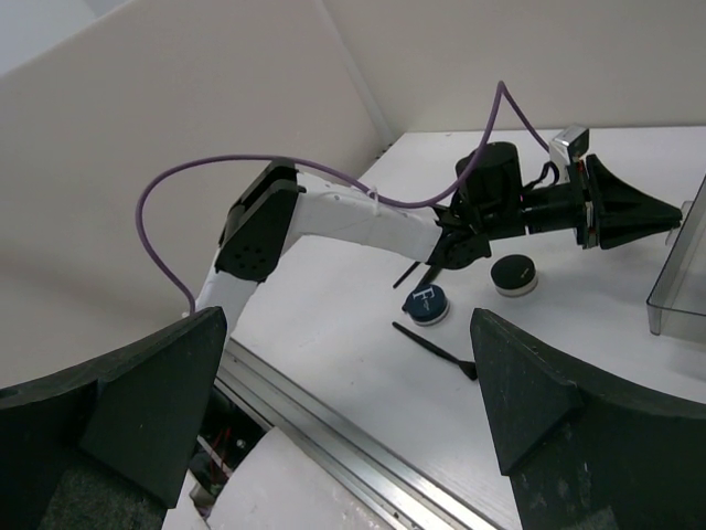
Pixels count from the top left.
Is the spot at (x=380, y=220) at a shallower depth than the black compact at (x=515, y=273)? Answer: Yes
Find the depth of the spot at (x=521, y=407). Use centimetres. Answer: 10.2 cm
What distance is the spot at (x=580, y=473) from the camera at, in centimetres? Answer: 7.4 cm
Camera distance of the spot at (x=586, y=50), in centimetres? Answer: 73.0 cm
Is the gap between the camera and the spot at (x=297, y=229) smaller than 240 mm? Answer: No
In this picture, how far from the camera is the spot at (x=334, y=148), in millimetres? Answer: 1113 mm
